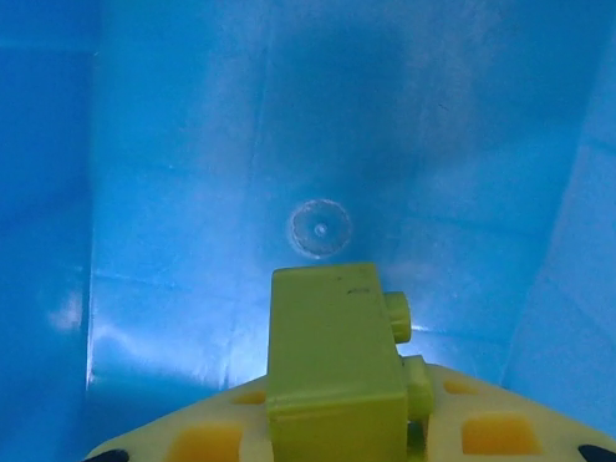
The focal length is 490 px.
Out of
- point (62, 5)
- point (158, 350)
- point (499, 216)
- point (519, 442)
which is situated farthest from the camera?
point (158, 350)

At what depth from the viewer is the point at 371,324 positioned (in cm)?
8.1

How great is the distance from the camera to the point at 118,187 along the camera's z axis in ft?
0.441

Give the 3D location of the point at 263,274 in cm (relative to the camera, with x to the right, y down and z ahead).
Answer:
(-1.3, 1.2, 14.1)

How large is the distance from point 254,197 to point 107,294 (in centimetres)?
5.3

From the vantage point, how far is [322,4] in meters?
0.116

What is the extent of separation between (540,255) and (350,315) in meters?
0.077

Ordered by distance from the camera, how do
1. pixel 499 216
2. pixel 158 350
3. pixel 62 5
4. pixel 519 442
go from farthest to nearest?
1. pixel 158 350
2. pixel 499 216
3. pixel 62 5
4. pixel 519 442

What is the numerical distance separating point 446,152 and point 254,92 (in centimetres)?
5.2

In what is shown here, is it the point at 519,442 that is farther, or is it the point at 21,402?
the point at 21,402

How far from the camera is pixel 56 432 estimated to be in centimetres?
14.4

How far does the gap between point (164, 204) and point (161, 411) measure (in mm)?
67

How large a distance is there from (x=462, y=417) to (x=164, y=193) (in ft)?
0.316

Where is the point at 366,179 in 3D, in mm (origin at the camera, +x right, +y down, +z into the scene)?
(16, -14, 130)

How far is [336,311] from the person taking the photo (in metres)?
0.085

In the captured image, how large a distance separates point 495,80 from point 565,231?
0.045 metres

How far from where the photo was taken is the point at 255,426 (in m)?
0.072

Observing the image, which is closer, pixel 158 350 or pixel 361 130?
pixel 361 130

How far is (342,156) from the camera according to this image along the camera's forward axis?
12.8cm

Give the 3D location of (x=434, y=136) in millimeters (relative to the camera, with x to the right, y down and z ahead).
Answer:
(33, -25, 125)

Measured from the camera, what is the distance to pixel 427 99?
0.122m

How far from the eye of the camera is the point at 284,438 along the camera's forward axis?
6.8 centimetres
